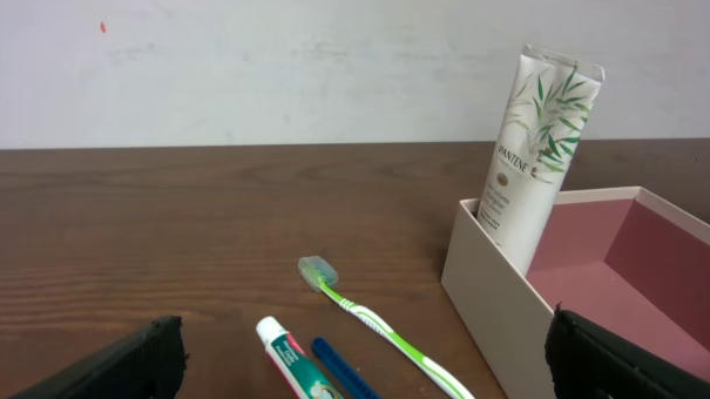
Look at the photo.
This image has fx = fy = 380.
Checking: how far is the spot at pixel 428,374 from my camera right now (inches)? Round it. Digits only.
11
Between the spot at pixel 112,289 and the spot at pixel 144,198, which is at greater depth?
spot at pixel 144,198
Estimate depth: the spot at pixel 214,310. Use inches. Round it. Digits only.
12
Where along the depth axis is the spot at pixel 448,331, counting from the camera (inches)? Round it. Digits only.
12
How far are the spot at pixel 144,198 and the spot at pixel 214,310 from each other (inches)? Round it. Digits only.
9
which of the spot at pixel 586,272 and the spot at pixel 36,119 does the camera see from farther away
spot at pixel 36,119
